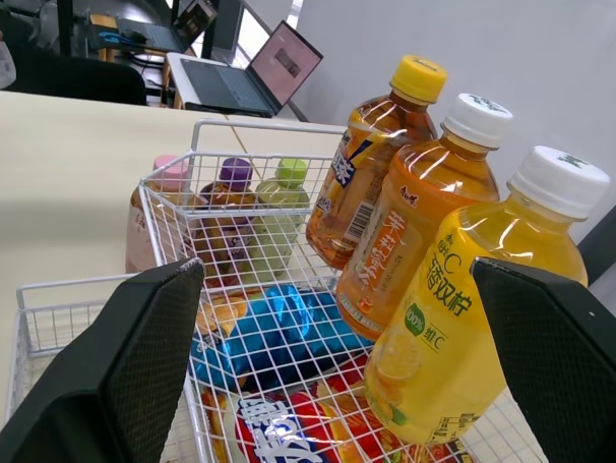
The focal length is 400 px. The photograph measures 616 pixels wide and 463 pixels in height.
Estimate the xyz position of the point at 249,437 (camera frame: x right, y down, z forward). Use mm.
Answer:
(-39, 139, 268)

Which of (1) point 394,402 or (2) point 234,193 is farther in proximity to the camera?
(2) point 234,193

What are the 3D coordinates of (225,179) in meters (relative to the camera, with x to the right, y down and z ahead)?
(-0.084, -0.052, 0.405)

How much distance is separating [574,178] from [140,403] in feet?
0.541

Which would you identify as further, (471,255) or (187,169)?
(187,169)

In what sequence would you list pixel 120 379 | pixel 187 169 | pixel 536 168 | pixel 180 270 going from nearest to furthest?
1. pixel 120 379
2. pixel 180 270
3. pixel 536 168
4. pixel 187 169

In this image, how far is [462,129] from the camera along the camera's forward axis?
21.2 cm

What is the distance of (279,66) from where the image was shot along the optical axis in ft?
3.913

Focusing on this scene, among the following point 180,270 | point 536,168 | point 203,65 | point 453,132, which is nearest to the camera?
point 180,270

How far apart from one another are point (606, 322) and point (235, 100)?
3.643 ft

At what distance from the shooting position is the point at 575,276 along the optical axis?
0.171 meters

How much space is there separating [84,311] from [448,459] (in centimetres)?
35.0

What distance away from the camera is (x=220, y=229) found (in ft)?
1.189

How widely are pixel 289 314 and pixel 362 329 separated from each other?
0.077 m

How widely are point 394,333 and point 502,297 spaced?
0.143 m

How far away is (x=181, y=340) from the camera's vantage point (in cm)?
8.4

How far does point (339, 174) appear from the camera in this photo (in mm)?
309

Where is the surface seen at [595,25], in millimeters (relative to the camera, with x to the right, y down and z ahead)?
(498, -356, 681)

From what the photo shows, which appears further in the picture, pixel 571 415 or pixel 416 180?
pixel 416 180

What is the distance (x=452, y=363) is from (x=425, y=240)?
0.073 metres

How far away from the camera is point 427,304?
0.196 meters

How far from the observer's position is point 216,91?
109.3cm

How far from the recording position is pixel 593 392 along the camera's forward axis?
62 millimetres
